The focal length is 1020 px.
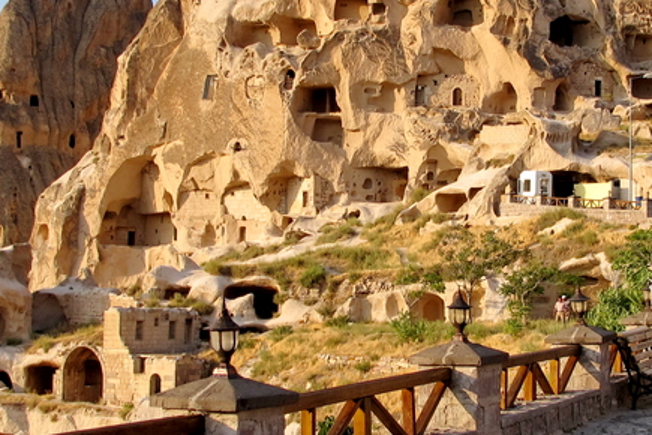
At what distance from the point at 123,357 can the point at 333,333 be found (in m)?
6.37

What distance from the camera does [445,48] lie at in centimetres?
5257

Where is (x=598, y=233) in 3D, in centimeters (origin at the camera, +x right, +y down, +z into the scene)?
(969, 56, 3577)

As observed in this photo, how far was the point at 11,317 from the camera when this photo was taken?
39.8 meters

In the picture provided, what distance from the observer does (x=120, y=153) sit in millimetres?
56919

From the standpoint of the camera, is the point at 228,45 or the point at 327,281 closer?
the point at 327,281

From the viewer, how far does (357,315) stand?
125ft

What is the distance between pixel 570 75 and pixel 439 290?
2093 cm

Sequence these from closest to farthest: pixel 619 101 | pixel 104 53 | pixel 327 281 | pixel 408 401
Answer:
pixel 408 401, pixel 327 281, pixel 619 101, pixel 104 53

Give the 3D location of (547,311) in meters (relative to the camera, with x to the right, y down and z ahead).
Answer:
(7.22, 3.04, 32.98)

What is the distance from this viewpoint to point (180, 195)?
57126mm

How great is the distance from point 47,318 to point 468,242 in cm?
1703

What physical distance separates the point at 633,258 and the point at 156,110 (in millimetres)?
33720

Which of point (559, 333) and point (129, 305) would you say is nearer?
point (559, 333)

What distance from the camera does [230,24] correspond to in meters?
56.1

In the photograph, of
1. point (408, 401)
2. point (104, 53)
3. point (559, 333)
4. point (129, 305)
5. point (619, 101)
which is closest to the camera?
point (408, 401)

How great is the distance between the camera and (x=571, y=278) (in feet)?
109

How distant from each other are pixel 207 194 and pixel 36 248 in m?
10.5

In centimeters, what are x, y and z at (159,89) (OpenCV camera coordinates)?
(-906, -706, 5667)

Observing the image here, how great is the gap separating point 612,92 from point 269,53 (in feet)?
60.6

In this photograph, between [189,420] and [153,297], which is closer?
[189,420]

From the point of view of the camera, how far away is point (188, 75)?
5641 cm

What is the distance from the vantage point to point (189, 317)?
3496 centimetres
